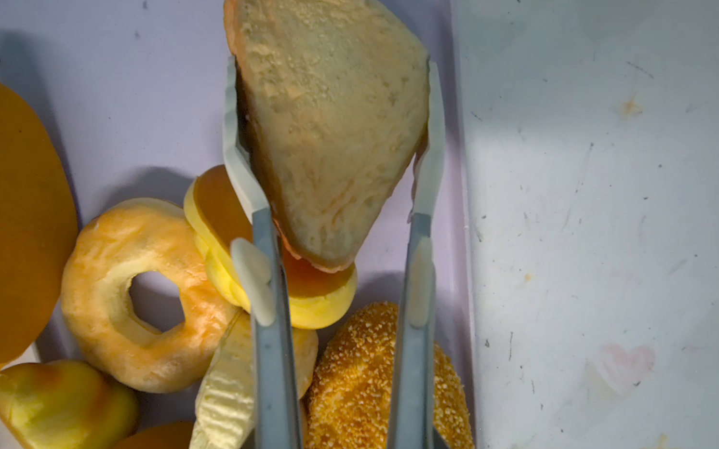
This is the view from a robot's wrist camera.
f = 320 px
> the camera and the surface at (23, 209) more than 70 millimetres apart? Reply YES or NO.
YES
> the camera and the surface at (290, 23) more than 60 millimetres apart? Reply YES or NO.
YES
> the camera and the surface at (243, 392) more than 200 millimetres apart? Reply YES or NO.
NO
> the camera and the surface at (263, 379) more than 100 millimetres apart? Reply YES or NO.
NO
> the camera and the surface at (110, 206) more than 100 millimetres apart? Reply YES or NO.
YES
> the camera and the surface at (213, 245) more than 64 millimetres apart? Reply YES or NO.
YES
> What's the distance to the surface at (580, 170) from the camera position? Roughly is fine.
198 millimetres
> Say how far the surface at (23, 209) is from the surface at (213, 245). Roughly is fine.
113 millimetres
